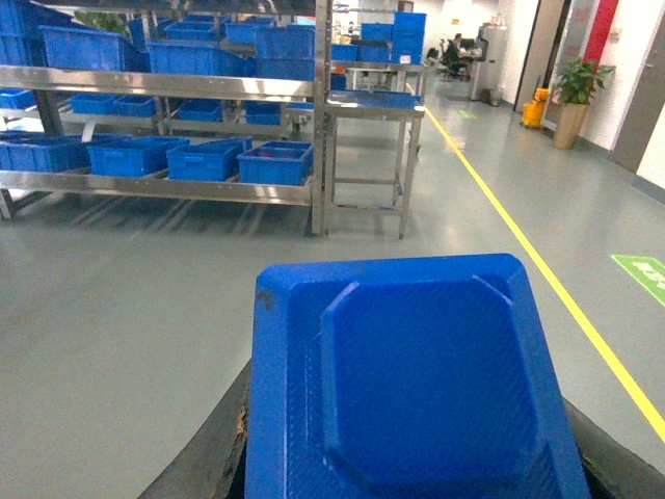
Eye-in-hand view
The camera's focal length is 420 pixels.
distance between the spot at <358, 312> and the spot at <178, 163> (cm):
245.3
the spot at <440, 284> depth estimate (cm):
6.6
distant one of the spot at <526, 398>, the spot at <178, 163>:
spot at <178, 163>
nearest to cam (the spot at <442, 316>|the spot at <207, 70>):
spot at <442, 316>
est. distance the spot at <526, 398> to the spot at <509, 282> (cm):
1.8
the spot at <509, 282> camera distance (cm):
6.6
